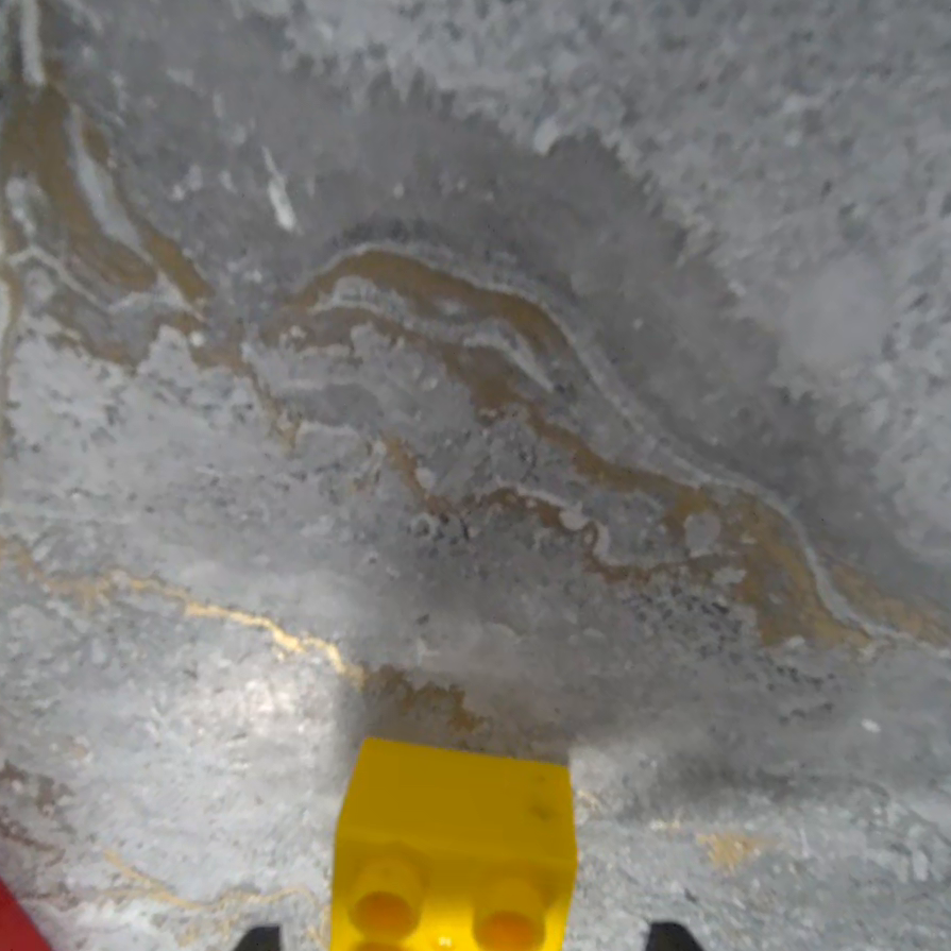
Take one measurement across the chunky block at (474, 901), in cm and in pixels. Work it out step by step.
Physical size ~ 3.1 cm
Edges: (332, 881), (567, 915)
Size in the image = sqrt((567 - 332)**2 + (915 - 881)**2) = 237 px
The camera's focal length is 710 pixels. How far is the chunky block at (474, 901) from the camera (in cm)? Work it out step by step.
Distance = focal length * physical size / size in the image = 710 * 3.1 / 237 = 9.3 cm
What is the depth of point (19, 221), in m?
0.09
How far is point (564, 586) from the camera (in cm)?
10.0
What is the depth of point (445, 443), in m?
0.09
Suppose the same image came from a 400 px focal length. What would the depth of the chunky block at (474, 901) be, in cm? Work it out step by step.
Distance = focal length * physical size / size in the image = 400 * 3.1 / 237 = 5.2 cm
